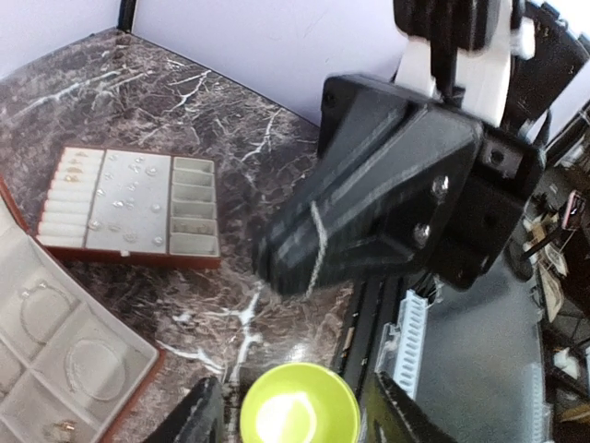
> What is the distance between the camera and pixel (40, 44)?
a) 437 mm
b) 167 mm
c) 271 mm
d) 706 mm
a
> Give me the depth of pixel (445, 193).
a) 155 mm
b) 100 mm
b
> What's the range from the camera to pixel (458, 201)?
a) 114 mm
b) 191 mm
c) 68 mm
a
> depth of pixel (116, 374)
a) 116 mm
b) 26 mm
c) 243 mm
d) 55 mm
c
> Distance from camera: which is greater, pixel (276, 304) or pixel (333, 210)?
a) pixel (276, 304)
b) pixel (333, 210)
a
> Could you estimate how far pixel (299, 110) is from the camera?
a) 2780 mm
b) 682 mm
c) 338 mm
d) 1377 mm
b
